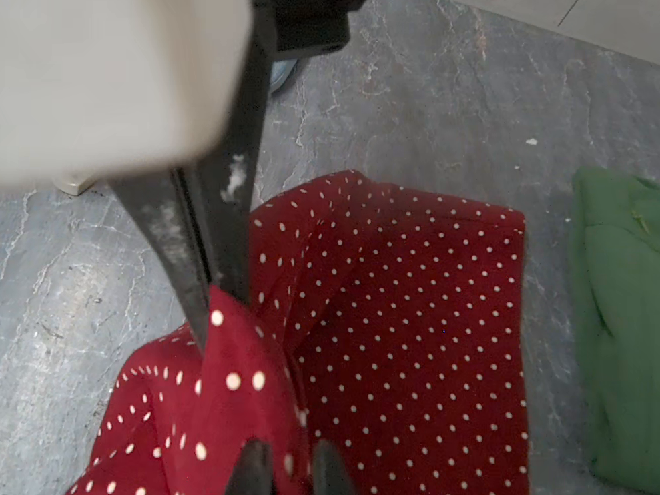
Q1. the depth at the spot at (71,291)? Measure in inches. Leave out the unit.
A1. 10.5

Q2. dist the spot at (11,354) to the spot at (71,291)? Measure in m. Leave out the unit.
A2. 0.043

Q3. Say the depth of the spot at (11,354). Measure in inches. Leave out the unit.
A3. 9.8

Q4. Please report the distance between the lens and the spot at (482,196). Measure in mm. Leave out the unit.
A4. 359

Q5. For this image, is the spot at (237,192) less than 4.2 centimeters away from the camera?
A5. No

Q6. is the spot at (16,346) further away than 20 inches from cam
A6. No

